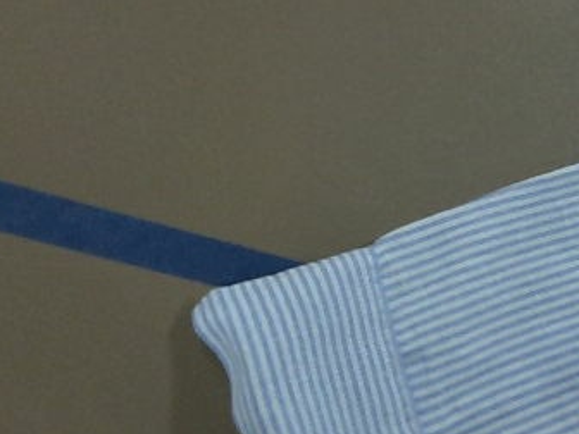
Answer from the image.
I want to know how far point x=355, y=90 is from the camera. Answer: Close to 18.8 centimeters.
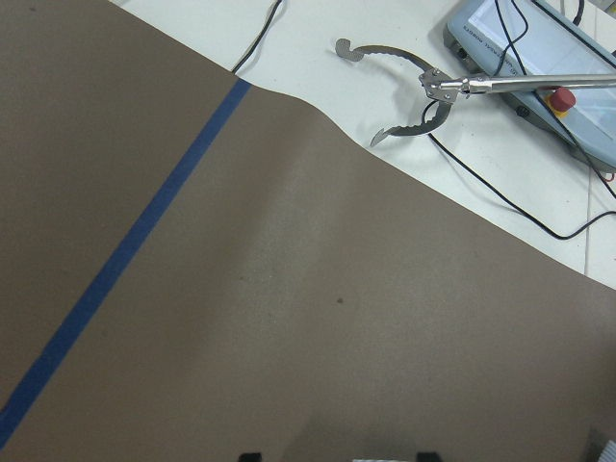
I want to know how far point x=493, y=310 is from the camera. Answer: Close to 30.6 centimeters.
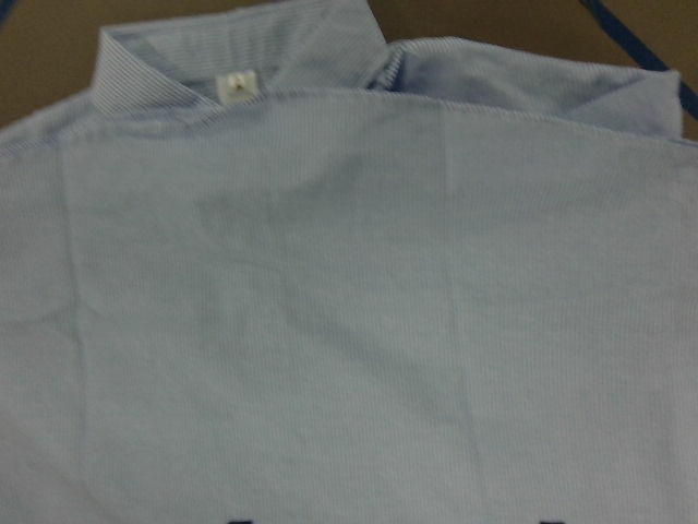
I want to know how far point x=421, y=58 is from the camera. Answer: Close to 30.7 centimeters.
